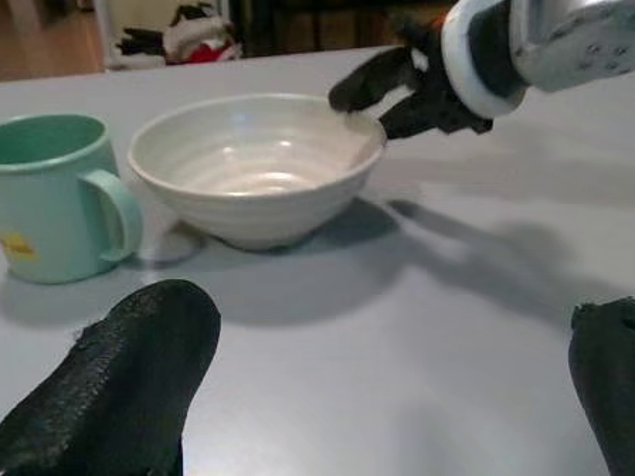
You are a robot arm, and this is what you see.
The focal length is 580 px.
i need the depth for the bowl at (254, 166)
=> 16.4 inches
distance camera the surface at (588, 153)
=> 18.5 inches
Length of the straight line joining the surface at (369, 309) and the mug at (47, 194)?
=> 7.2 inches
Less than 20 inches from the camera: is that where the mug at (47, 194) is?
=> Yes
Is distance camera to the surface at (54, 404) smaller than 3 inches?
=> Yes
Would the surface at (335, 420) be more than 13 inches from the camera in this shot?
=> No
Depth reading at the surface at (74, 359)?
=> 2.8 inches
